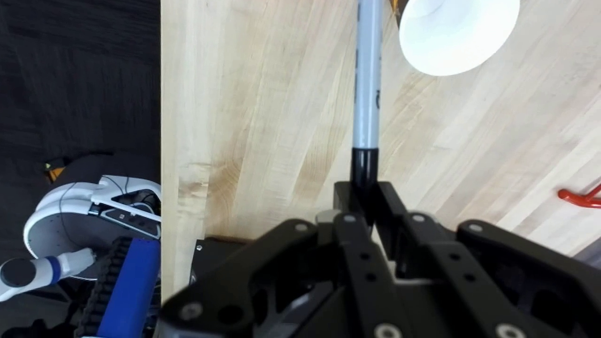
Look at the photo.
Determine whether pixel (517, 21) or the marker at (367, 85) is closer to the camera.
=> Looks like the marker at (367, 85).
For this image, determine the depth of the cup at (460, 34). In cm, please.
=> 30.7 cm or so.
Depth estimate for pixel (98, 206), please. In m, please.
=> Somewhere near 1.391 m.
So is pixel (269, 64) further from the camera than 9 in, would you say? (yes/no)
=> Yes.
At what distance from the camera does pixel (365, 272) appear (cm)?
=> It's 9.1 cm away.
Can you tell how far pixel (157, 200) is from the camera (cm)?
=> It's about 156.1 cm away.
